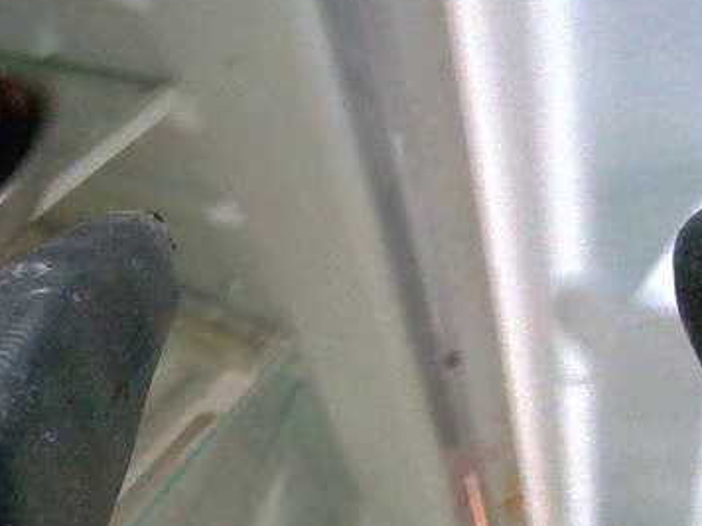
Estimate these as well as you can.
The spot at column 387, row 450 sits 508 mm from the camera.
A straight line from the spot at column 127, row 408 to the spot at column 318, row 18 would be 214 mm long.
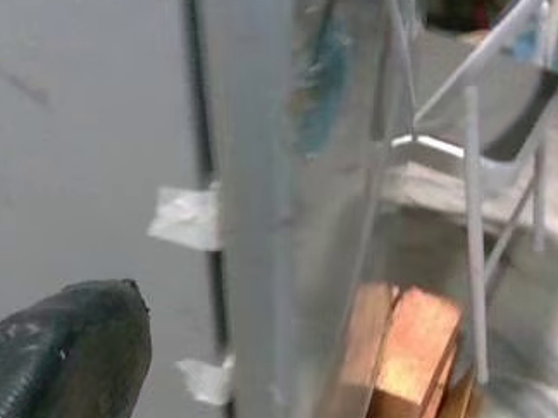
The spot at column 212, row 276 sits 389 mm from the camera.
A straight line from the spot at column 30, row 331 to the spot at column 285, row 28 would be 239 mm long.
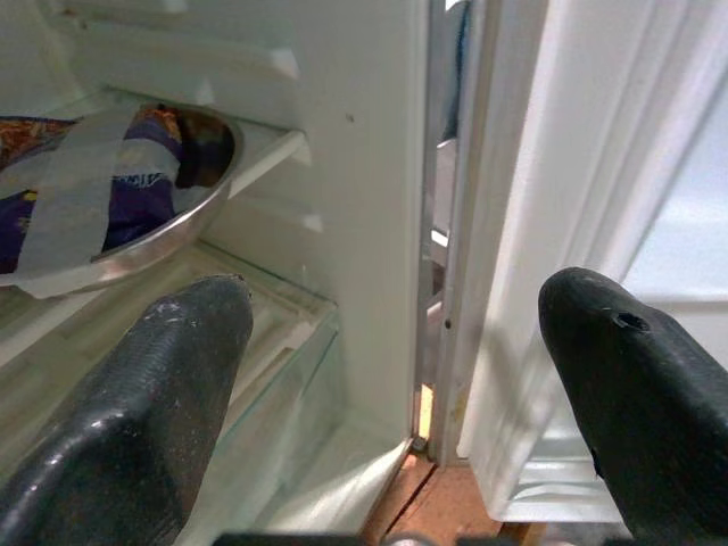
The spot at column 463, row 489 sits 583 mm from the camera.
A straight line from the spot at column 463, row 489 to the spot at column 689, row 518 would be 581 mm long.
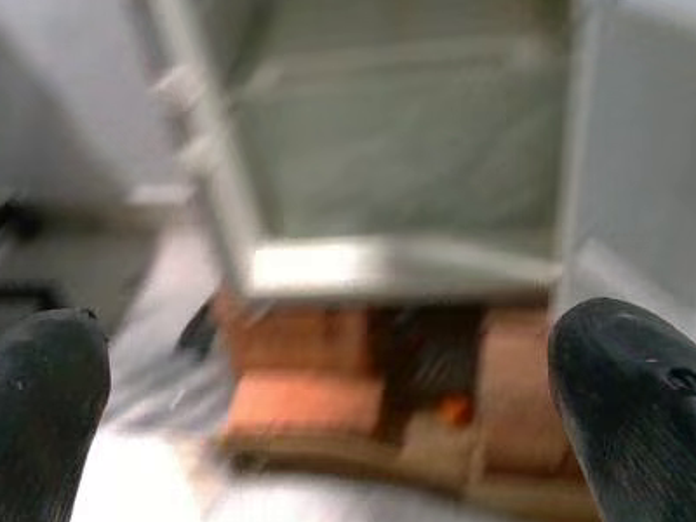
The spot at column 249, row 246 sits 895 mm from the camera.
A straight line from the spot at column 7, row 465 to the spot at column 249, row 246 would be 838 mm long.
